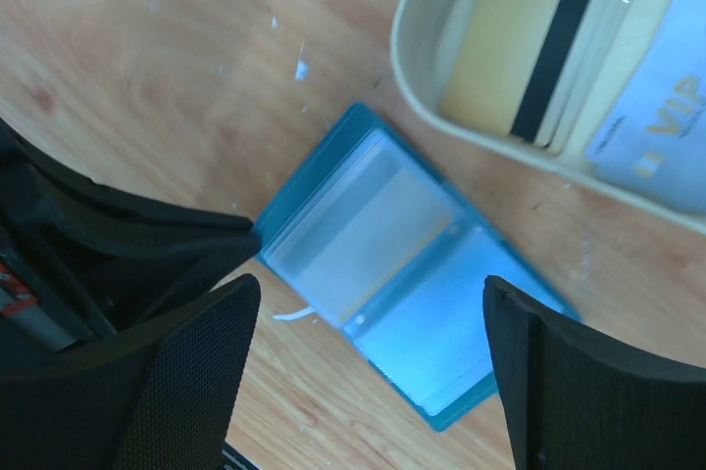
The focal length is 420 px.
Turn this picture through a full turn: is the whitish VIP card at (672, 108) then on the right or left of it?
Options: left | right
right
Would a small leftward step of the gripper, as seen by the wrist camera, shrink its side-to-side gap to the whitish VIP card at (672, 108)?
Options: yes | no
no
